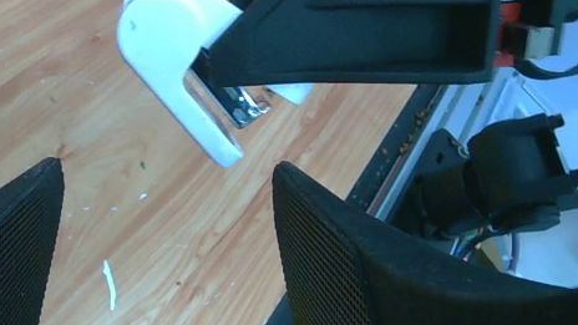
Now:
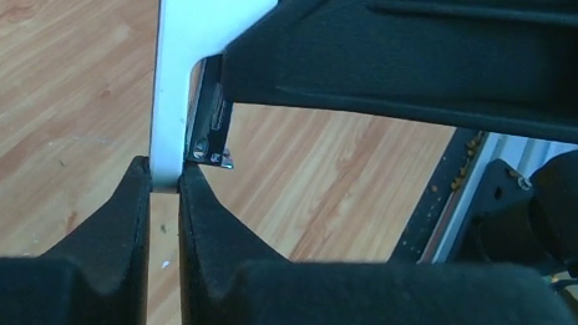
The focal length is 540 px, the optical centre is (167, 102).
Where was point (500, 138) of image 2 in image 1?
[445, 111]
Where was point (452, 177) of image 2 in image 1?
[401, 142]
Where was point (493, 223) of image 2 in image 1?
[433, 182]
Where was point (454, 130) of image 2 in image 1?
[406, 100]
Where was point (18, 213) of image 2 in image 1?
[11, 140]
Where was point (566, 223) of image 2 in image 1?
[493, 181]
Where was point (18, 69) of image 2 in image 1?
[14, 9]
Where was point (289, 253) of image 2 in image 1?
[253, 195]
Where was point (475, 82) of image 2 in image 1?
moved
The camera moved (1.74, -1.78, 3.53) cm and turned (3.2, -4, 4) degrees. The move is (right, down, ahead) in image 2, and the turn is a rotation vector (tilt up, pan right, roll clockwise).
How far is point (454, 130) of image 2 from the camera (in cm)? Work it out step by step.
Match in image 1: (406, 100)
Lens distortion: small
With the camera's turn undone = (406, 100) rotated by (-3.2, 4, -4) degrees = (453, 112)
Shift in y = 112 - 130 = -18 px
Pixels from centre = 112 - 102 = 10 px
Depth = (focal length * move down - pixels from centre * move ahead) / shift = (540 * (-1.78) - 10 * 3.53) / (-18) = (-961.2 - 35.3) / (-18) = -996.5 / (-18) = 55.4 cm
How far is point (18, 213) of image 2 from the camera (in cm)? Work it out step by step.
Match in image 1: (11, 140)
Lens distortion: small
With the camera's turn undone = (11, 140) rotated by (-3.2, 4, -4) degrees = (54, 179)
Shift in x = 54 - 18 = 36 px
Pixels from centre = 54 - 167 = -113 px
Depth = (focal length * move right - pixels from centre * move ahead) / shift = (540 * 1.74 - (-113) * 3.53) / 36 = (939.6 - (-398.89)) / 36 = 1338.49 / 36 = 37.2 cm
